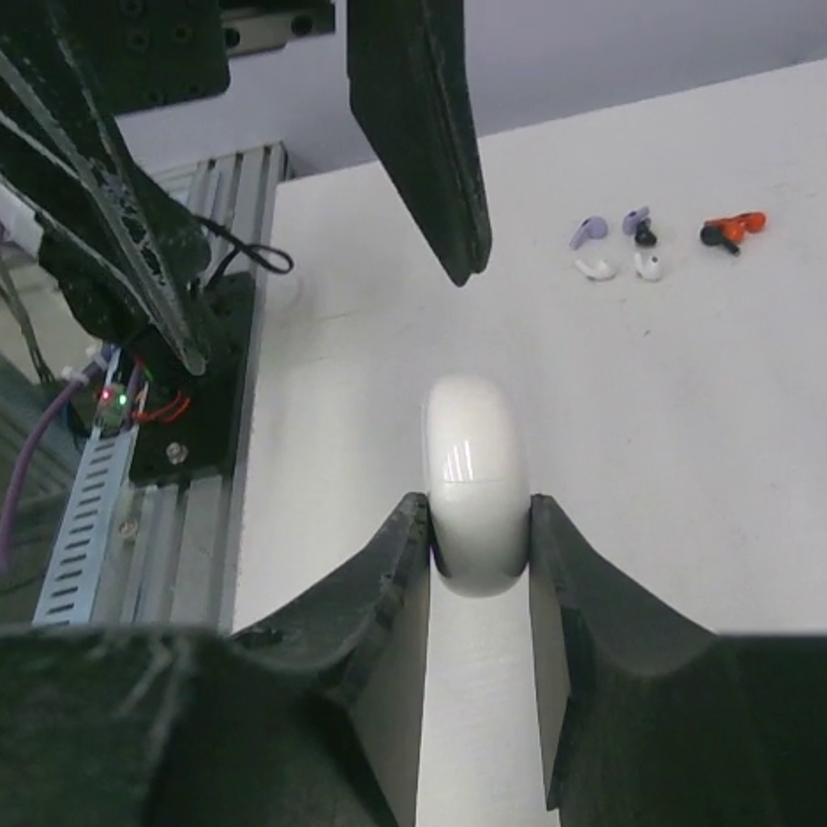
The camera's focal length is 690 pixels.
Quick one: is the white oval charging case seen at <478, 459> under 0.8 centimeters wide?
no
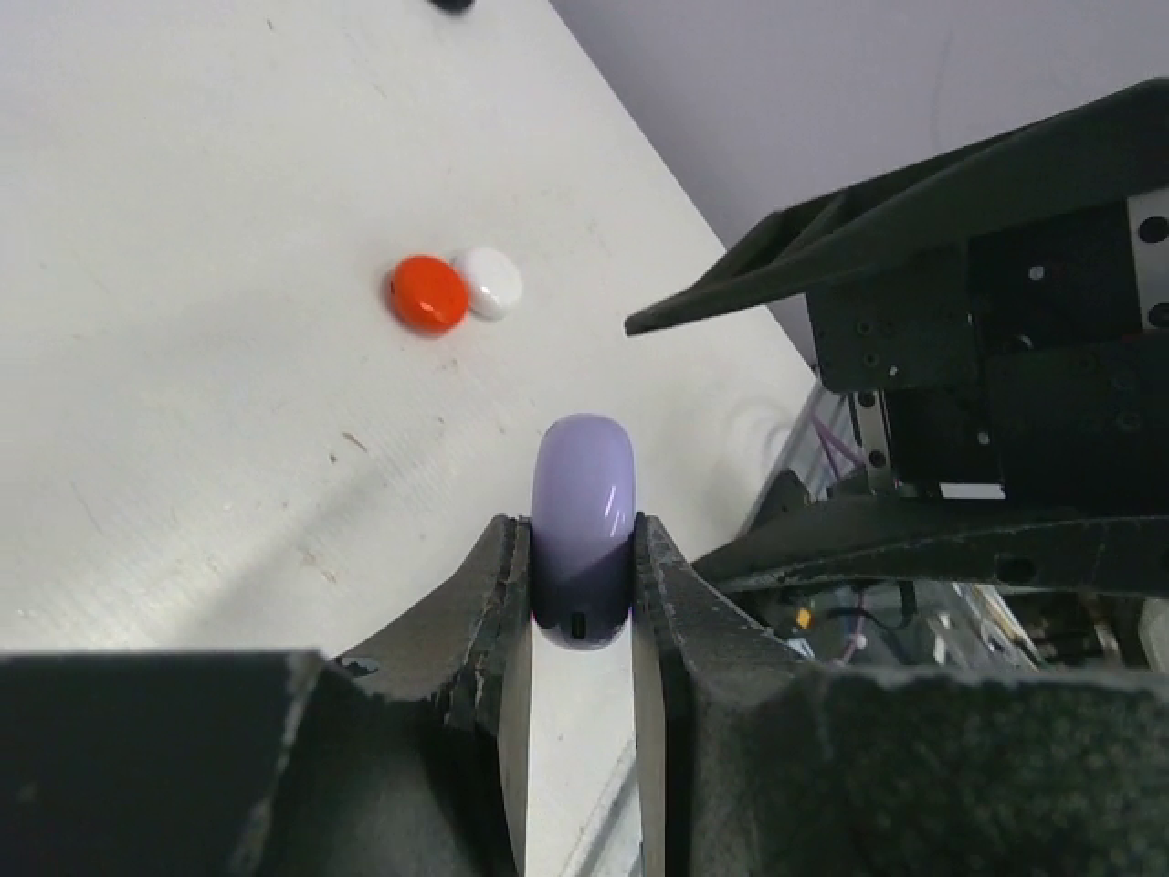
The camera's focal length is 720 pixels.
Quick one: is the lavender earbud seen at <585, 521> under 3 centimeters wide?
yes
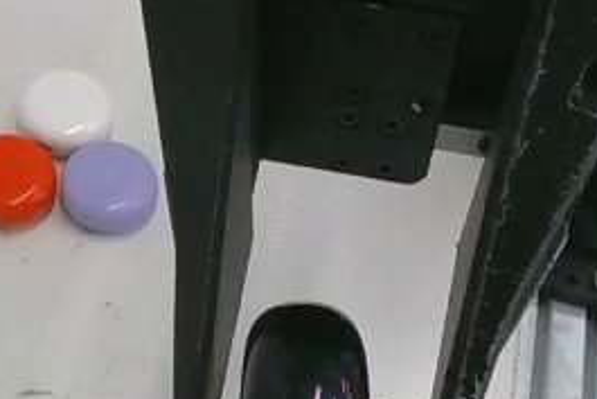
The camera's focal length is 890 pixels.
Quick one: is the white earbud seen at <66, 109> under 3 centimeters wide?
no
